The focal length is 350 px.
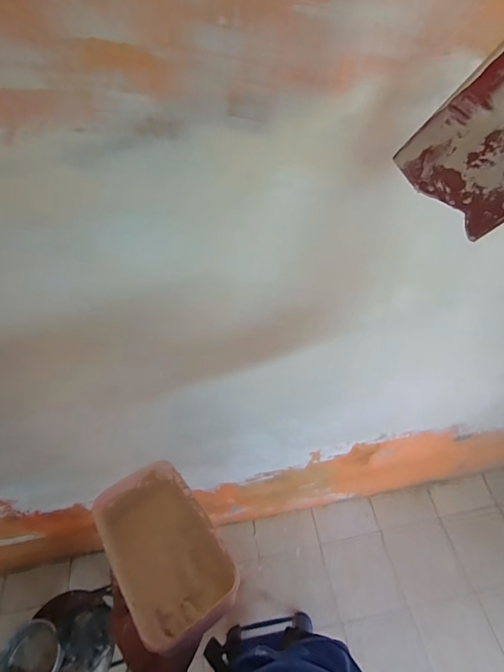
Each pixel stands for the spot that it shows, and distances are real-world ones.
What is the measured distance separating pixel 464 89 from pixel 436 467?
6.247ft

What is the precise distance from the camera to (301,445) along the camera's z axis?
1125 mm

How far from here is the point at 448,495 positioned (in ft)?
5.94

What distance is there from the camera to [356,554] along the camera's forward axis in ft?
5.63

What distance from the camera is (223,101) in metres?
0.33

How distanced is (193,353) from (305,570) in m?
1.50

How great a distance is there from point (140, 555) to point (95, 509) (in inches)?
3.19

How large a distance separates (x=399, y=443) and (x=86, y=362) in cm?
161.5

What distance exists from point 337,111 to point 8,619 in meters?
2.17

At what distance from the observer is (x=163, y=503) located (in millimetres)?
472

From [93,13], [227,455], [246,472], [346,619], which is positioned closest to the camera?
[93,13]

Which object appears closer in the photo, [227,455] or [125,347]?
[125,347]

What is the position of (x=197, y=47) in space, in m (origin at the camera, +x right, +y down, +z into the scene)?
(-0.044, -0.235, 0.289)

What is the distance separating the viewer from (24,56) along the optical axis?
0.27m

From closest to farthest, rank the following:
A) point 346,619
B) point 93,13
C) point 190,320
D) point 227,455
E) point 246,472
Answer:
point 93,13, point 190,320, point 227,455, point 246,472, point 346,619

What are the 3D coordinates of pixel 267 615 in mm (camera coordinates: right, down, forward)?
(66, 1215, 1543)

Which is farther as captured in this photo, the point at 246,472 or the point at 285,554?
the point at 285,554

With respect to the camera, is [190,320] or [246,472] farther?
[246,472]

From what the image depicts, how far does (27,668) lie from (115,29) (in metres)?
1.61

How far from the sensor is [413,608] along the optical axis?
1591mm

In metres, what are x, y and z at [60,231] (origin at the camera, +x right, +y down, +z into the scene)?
(-0.265, -0.144, 0.489)

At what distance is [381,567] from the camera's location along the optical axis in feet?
5.55

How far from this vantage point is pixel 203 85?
0.31 meters
